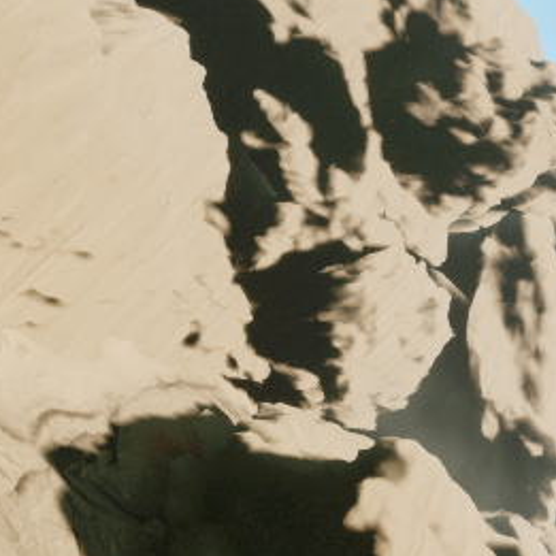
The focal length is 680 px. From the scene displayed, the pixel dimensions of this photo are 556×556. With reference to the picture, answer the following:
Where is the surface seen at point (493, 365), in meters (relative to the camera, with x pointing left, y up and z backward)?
(-21.47, -8.68, -64.60)

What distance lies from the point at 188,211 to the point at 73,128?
18500 mm

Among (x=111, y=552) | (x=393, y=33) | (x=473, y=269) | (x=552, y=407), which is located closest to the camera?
(x=111, y=552)

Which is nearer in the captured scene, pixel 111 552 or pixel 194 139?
pixel 111 552

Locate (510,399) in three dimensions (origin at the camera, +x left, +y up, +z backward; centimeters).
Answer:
(-2287, -1195, -6334)

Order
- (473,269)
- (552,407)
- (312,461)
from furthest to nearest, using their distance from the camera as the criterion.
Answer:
1. (473,269)
2. (552,407)
3. (312,461)

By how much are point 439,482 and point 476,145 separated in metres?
33.1

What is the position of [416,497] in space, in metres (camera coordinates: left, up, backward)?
(-6.06, -9.56, -28.53)

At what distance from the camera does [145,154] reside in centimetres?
3626

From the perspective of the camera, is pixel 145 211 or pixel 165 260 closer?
pixel 145 211

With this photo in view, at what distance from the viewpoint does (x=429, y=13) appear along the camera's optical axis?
58.7 metres

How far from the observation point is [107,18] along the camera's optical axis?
41.0 metres

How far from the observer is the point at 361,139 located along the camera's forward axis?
54021mm

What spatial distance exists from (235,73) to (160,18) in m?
10.5

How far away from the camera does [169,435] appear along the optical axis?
38998 millimetres

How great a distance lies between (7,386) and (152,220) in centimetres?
1005

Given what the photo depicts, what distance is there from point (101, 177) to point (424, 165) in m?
29.4

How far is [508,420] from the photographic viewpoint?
62781 mm

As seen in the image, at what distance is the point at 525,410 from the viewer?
6359cm

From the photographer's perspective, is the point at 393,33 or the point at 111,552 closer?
the point at 111,552

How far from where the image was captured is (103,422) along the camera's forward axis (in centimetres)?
3607

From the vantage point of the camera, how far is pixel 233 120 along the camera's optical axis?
179 feet

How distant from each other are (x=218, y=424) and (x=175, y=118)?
18964 millimetres
